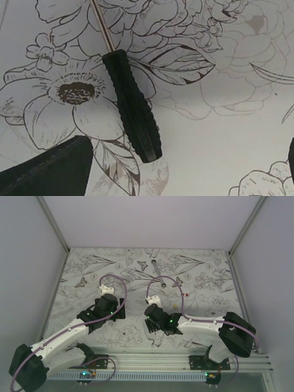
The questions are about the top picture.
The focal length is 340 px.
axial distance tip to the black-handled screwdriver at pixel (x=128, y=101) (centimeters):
5.5
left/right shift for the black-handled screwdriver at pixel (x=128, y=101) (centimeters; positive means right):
-3.4
